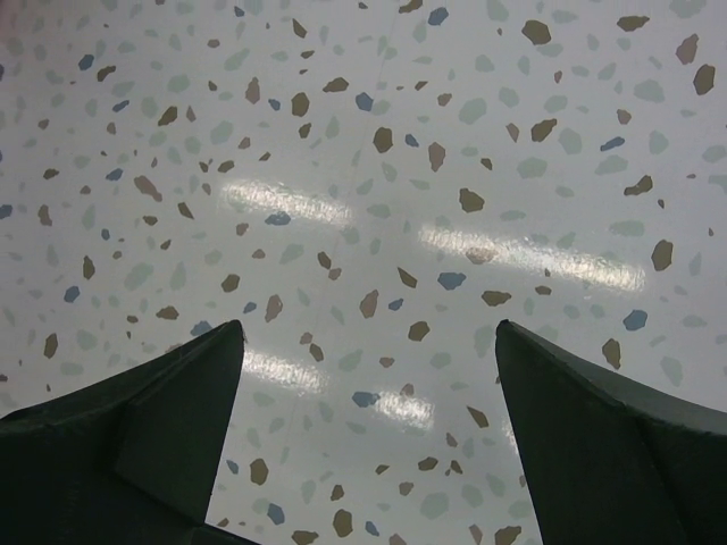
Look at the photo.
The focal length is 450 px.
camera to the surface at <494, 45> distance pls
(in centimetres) I'd estimate 31.4 cm.
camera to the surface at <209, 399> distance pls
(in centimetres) I'd estimate 11.8 cm.
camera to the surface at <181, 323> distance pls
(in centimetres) I'd estimate 34.2 cm.
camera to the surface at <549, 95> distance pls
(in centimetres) I'd estimate 30.5 cm.
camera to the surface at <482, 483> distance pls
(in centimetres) I'd estimate 29.7 cm.
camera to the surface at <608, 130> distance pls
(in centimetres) I'd estimate 29.7 cm.
